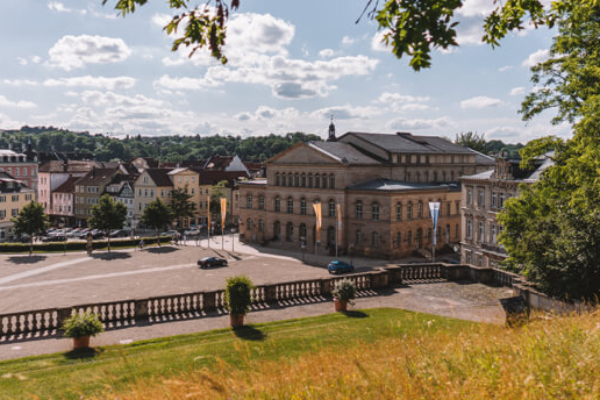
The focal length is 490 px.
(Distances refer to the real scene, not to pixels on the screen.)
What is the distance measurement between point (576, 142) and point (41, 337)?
2441 cm

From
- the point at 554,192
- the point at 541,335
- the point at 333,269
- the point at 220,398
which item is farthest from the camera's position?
the point at 333,269

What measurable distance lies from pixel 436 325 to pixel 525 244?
31.1ft

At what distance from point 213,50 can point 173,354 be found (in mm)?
13481

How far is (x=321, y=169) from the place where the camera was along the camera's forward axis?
201ft

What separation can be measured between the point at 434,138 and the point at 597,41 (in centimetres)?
5635

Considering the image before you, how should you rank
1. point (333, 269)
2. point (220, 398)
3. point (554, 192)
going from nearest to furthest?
point (220, 398)
point (554, 192)
point (333, 269)

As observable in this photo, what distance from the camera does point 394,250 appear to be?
56.5m

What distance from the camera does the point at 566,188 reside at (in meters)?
22.8

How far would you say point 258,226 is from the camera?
68.7 meters

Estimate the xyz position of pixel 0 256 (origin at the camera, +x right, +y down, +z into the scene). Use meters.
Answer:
(-35.02, 6.59, 55.06)

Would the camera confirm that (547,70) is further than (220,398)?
Yes

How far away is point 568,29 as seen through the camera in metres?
24.4

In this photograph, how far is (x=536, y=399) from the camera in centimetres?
440

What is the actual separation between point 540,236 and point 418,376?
715 inches

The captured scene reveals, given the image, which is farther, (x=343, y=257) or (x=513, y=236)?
(x=343, y=257)

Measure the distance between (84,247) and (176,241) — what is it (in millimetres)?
12752

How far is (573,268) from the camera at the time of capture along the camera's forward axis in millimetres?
19031

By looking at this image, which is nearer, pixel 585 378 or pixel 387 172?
pixel 585 378

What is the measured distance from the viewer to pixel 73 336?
17687 mm

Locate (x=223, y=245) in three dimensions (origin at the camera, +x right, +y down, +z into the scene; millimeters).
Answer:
(-10399, 6158, 65905)

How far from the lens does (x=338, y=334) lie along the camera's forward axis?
1923 centimetres

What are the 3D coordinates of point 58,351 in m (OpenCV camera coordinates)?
(-9.03, 5.66, 17.93)
